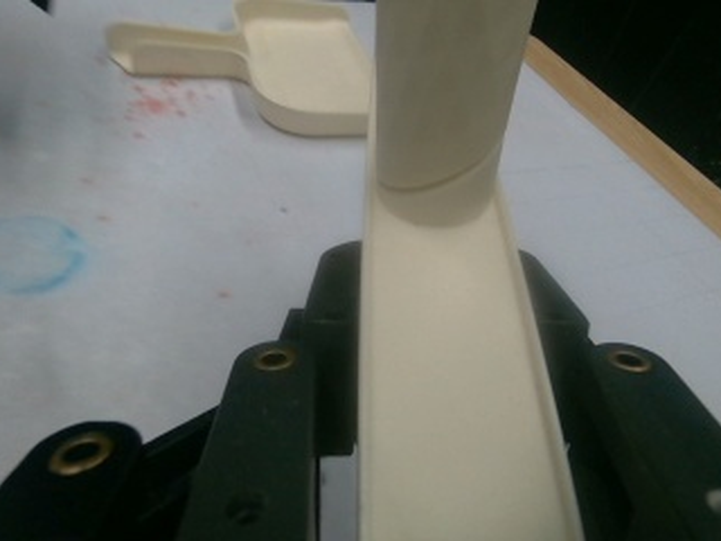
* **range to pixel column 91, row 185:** 10 in
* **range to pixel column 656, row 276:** 11 in
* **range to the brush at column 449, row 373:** 3 in
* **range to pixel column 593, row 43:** 50 in
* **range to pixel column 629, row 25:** 49 in
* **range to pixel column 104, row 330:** 8 in
